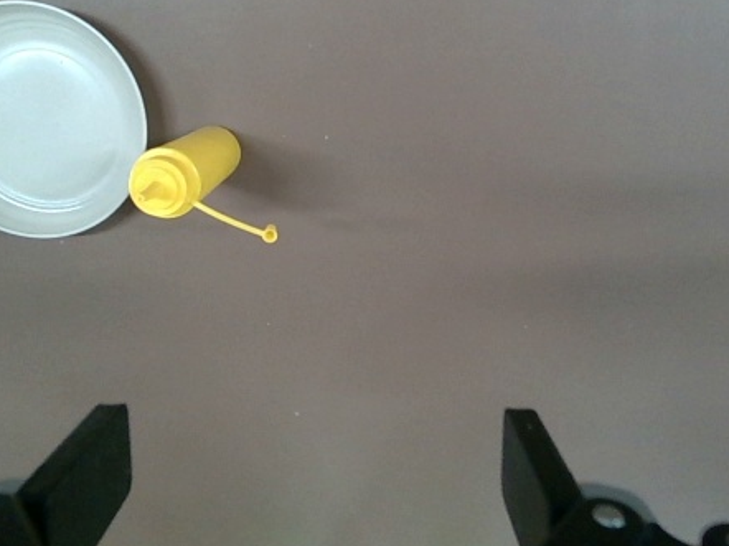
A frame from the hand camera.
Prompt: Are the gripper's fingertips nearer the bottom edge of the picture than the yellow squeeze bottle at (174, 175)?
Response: Yes.

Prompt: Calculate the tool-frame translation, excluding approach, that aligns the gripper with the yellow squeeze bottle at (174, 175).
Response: It's 10.5 centimeters left and 4.2 centimeters up.

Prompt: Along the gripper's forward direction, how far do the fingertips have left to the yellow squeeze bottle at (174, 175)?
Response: About 24.2 centimeters.

